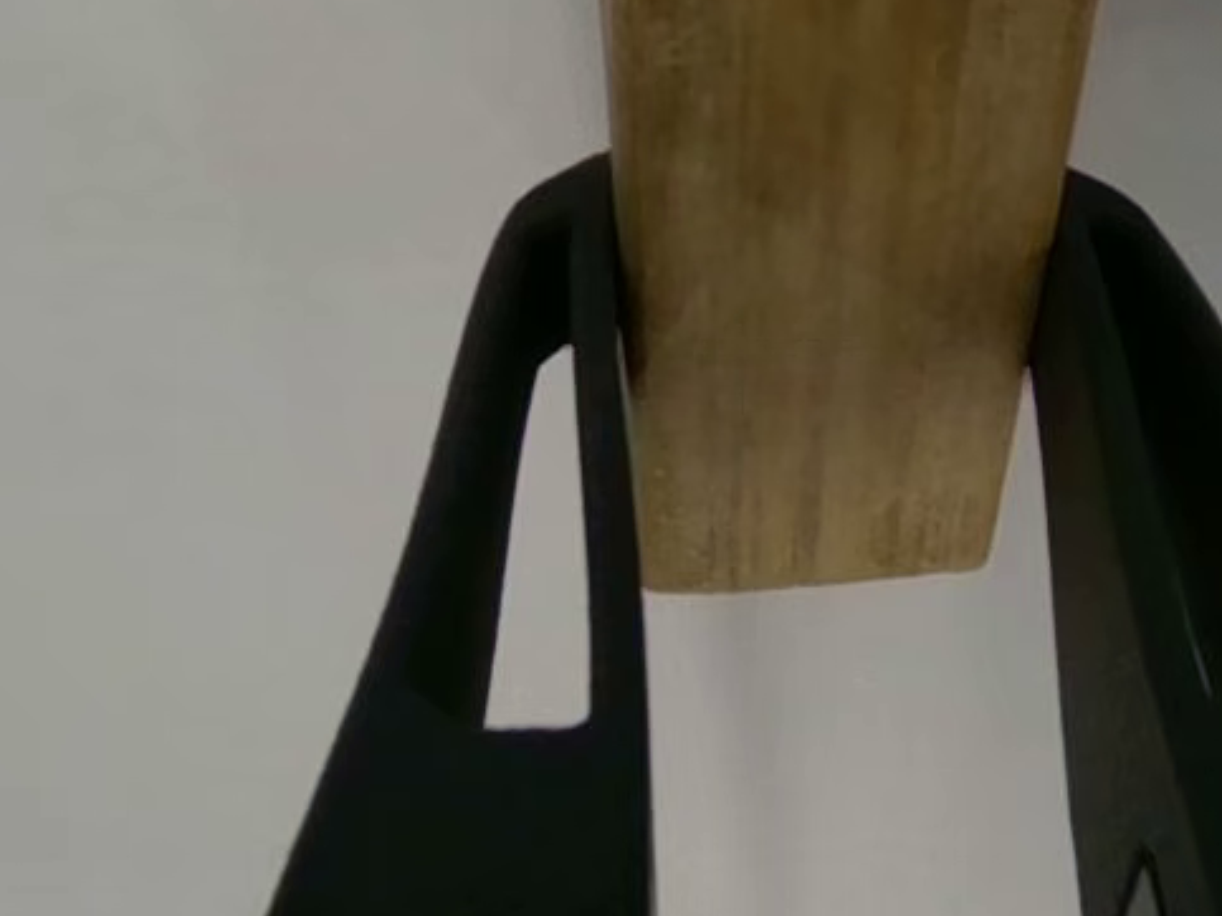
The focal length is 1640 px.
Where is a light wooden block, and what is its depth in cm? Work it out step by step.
Location: (836, 115)
Endpoints: (614, 167), (1071, 141)
Size in pixels = sqrt((1071 - 614)**2 + (167 - 141)**2) = 458 px
True size ~ 2.9 cm
Distance = focal length * true size / size in pixels = 1640 * 2.9 / 458 = 10.4 cm
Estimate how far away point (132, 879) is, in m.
0.267
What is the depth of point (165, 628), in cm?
21.7
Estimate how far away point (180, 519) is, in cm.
20.1
